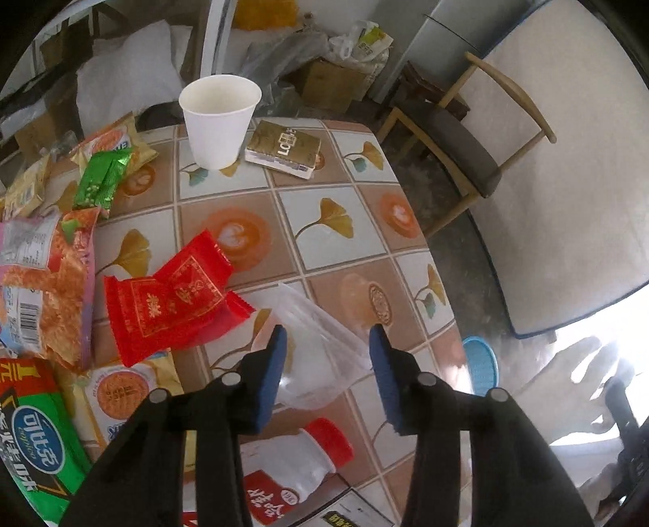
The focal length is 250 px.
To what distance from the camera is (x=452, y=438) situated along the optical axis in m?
0.05

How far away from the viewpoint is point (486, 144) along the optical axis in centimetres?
97.2

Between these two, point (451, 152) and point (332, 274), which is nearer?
point (332, 274)

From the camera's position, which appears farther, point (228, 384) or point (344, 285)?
point (344, 285)

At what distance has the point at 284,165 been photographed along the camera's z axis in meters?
0.23

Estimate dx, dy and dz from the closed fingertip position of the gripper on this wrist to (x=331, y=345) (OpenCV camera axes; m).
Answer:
(0.005, 0.024, 0.063)

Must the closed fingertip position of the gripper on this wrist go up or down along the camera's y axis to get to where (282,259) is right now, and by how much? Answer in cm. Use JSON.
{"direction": "up", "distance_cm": 4.6}

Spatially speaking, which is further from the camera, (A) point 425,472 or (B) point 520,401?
(B) point 520,401

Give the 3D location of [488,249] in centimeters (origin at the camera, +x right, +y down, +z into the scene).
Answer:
(84.9, -12.2, 108.9)

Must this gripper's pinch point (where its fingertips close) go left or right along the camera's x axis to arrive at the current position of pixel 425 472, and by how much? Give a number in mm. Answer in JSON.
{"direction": "right", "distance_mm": 23}

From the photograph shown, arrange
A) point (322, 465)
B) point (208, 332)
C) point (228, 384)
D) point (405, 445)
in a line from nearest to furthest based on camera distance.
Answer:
point (228, 384), point (322, 465), point (208, 332), point (405, 445)

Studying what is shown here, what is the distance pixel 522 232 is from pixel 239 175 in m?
1.22

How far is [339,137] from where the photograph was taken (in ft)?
0.99

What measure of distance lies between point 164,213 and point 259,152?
0.354 ft

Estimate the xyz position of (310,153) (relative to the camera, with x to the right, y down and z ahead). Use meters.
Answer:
(-0.015, -0.121, 0.234)

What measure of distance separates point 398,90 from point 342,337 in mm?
1355

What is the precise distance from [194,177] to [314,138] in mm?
134

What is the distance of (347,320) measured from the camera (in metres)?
0.21

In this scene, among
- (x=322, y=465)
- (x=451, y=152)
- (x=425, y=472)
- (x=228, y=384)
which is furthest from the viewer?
(x=451, y=152)

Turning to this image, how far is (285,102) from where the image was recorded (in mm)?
792

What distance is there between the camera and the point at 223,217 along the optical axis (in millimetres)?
205

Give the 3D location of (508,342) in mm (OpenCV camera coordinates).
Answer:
(910, 343, 951)

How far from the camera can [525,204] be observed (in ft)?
2.80

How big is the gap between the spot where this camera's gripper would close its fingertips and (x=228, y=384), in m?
0.07

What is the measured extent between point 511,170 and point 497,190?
134mm

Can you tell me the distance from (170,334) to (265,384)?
0.332 ft

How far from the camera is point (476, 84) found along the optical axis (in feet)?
2.94
